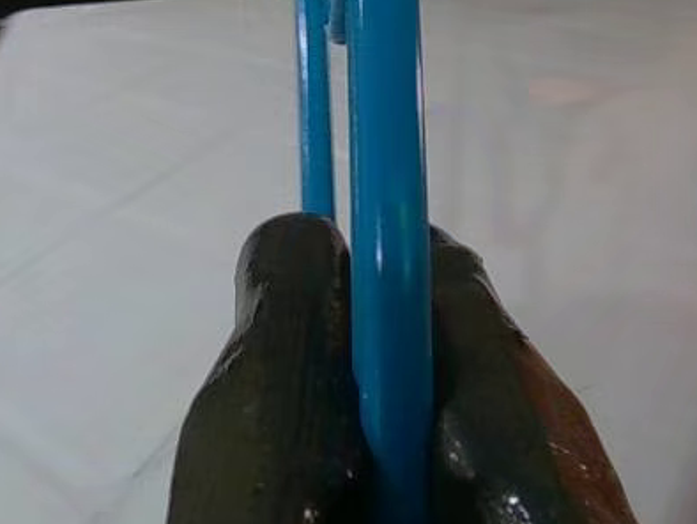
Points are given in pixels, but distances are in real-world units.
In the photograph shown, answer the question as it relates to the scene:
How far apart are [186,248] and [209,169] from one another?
3.06 inches

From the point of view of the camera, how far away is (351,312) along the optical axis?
0.239 ft

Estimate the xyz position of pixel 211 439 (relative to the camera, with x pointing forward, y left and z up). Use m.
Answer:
(0.061, 0.011, -0.014)

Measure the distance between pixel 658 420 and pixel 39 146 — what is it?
33.3 centimetres

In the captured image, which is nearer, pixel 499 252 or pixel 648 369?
pixel 648 369

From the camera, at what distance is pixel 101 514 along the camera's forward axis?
0.629 feet

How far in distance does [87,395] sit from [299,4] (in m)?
0.150

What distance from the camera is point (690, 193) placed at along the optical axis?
0.349 m

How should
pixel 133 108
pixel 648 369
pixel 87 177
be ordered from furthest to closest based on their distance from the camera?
pixel 133 108
pixel 87 177
pixel 648 369

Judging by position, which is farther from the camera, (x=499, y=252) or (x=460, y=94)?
(x=460, y=94)

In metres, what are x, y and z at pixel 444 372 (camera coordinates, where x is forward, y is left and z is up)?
(0.067, -0.009, -0.010)

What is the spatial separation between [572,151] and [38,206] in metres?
0.271

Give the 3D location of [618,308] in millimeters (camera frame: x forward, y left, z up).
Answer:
(272, -97, -16)

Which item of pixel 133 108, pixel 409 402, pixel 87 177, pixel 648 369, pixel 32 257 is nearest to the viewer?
pixel 409 402

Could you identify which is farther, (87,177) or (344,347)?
(87,177)

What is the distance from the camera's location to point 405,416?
0.209 ft

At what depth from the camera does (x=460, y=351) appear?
0.067 metres

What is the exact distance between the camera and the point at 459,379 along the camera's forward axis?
65 mm

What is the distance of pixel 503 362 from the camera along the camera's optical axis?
0.066 m

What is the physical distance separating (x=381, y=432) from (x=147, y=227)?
272 millimetres

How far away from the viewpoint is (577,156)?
1.260 feet

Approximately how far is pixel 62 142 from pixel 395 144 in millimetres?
378

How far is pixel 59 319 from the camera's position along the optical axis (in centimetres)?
26.0
